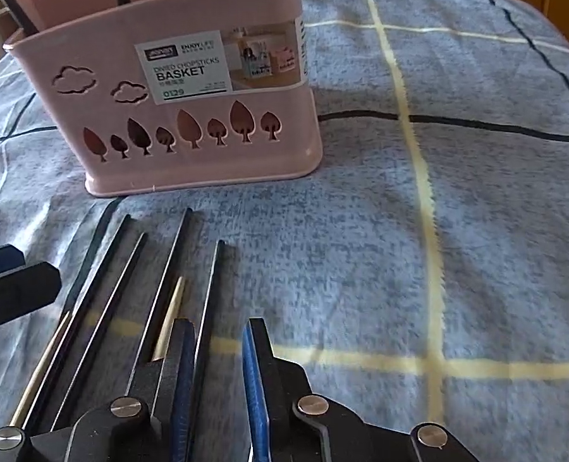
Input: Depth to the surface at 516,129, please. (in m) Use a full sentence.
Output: Looking through the camera, the surface at 516,129 is about 0.215m away.
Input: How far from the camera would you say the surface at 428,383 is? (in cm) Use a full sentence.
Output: The distance between the lens and the surface at 428,383 is 13.2cm.
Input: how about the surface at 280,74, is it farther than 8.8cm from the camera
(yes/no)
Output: yes
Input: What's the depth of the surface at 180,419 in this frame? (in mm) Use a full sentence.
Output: From the viewpoint of this photo, the surface at 180,419 is 76mm away.
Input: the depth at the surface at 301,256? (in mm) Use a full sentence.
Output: The surface at 301,256 is at a depth of 175mm.
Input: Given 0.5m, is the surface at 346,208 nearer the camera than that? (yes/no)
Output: yes
